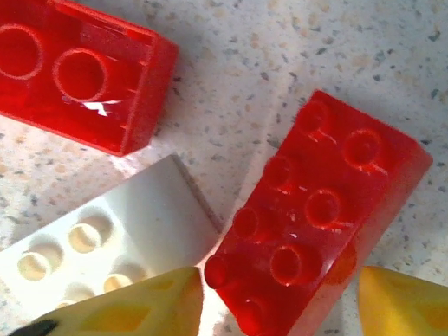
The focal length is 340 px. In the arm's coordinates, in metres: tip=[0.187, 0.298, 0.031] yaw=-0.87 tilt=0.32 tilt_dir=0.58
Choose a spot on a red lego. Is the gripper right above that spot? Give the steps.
Red lego: pixel (321, 207)
Spot straight below the gripper: (280, 284)
Gap right in the picture ≈ 0.008 m
Gap up in the picture ≈ 0.026 m
Picture right, in the arm's axes = (cos(yaw), sin(yaw)) = (cos(-0.87), sin(-0.87)) = (0.645, -0.764)
Picture up, in the arm's axes = (-sin(yaw), cos(yaw)) = (0.764, 0.645)
Move = gap right × picture right + gap up × picture up = 0.008 × (0.645, -0.764) + 0.026 × (0.764, 0.645) = (0.025, 0.011) m
Target = tip + move = (0.187, 0.298) + (0.025, 0.011) = (0.212, 0.309) m
Length of the move = √(0.025² + 0.011²) = 0.027 m
Lined up (within 0.02 m)? 0.027 ≥ 0.02, so no
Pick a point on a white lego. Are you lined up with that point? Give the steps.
White lego: pixel (100, 242)
Spot straight below the gripper: (280, 284)
Gap right in the picture ≈ -0.047 m
Gap up in the picture ≈ 0.014 m
Picture right, in the arm's axes = (cos(yaw), sin(yaw)) = (cos(-0.87), sin(-0.87)) = (0.645, -0.764)
Picture up, in the arm's axes = (-sin(yaw), cos(yaw)) = (0.764, 0.645)
Move = gap right × picture right + gap up × picture up = -0.047 × (0.645, -0.764) + 0.014 × (0.764, 0.645) = (-0.020, 0.045) m
Target = tip + move = (0.187, 0.298) + (-0.020, 0.045) = (0.167, 0.343) m
Length of the move = √((-0.020)² + 0.045²) = 0.049 m
Lined up (within 0.02 m)? 0.049 ≥ 0.02, so no
